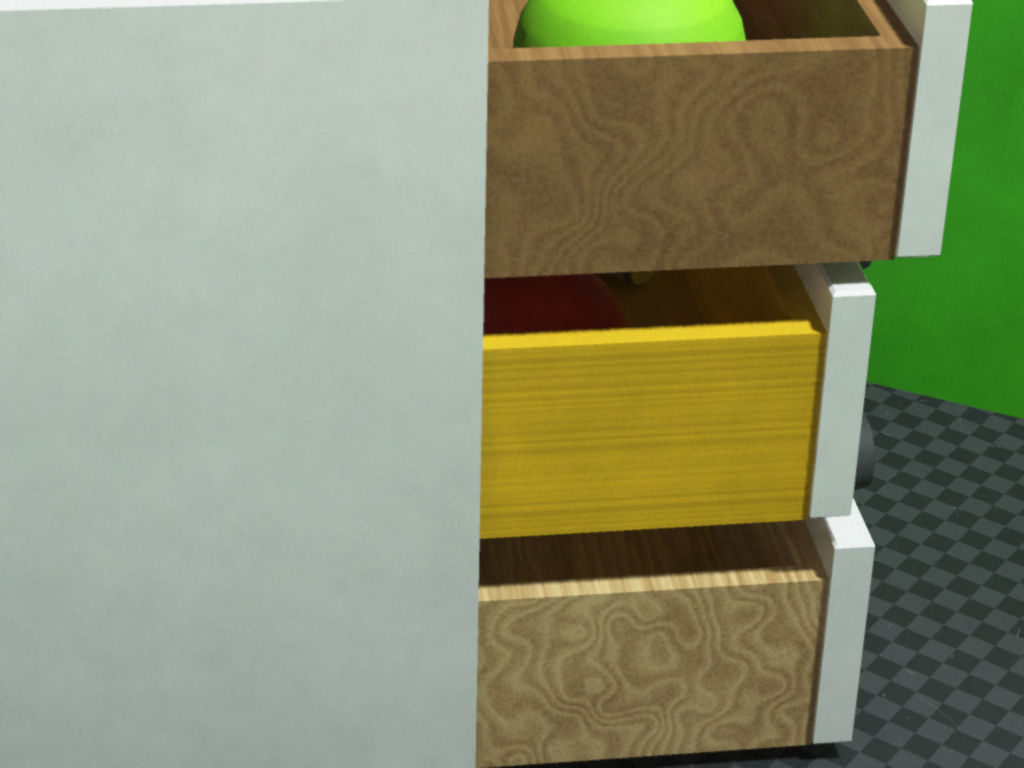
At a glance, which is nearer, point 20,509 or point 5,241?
point 5,241

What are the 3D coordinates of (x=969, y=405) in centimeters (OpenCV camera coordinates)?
(17.5, 0.8, 92.4)

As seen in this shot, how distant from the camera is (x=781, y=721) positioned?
2.403 feet

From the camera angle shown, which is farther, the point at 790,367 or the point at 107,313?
the point at 790,367

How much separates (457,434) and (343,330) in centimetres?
4.5

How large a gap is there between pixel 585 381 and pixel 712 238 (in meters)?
0.054

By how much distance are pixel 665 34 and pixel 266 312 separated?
132 mm

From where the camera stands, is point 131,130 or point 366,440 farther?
point 366,440

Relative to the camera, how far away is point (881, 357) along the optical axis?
3.051ft

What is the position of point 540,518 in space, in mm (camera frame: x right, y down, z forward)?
(8, 38, 682)

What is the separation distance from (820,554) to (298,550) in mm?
160

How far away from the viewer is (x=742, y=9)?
30.83 inches

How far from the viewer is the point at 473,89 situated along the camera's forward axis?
598mm

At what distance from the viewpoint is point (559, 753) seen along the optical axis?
72.7 cm

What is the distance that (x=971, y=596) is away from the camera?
0.818m

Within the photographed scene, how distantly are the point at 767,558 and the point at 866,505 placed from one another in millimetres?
124

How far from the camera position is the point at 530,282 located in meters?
0.681

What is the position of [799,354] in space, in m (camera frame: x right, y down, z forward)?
(0.079, -0.008, 0.665)

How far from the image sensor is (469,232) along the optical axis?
0.618 meters

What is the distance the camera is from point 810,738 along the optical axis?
2.420 feet

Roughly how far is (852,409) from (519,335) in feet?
0.318
